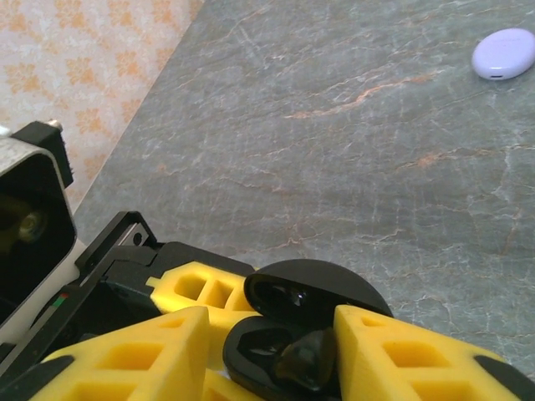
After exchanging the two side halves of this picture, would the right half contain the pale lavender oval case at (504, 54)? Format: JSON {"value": "no"}
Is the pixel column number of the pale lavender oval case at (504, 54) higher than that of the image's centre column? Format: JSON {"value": "yes"}
